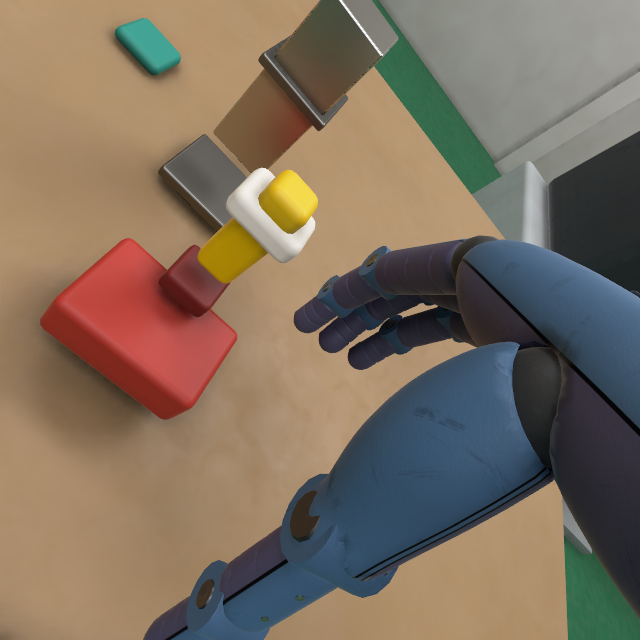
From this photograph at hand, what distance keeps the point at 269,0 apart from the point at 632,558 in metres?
0.776

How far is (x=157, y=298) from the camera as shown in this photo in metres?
0.292

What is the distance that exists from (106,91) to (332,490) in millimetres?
426

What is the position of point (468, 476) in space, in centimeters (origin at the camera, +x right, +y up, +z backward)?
(2.6, -2.8, -8.2)

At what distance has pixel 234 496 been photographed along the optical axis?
0.344m

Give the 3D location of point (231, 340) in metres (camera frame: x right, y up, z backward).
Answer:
(-0.061, -0.014, -0.319)

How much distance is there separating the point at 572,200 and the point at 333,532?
235.3 cm

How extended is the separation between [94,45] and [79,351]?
0.986 ft

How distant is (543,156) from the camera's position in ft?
12.228

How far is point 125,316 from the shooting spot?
273 mm

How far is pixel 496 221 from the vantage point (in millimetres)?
2151

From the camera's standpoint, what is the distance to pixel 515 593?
0.535m

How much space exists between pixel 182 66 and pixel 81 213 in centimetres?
23.1

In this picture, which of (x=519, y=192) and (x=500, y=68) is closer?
(x=519, y=192)

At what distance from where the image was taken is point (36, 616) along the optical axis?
243mm

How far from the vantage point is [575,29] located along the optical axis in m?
3.138

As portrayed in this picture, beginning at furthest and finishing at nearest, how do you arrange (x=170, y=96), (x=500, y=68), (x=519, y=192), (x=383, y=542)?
1. (x=500, y=68)
2. (x=519, y=192)
3. (x=170, y=96)
4. (x=383, y=542)

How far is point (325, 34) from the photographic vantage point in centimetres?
29.4

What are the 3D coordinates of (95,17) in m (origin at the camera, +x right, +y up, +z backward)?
(-0.206, 0.277, -0.424)

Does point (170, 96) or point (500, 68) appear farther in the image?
point (500, 68)

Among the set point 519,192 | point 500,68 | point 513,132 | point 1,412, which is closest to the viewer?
point 1,412

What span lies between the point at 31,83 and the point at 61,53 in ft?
0.162

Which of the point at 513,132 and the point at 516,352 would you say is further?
the point at 513,132
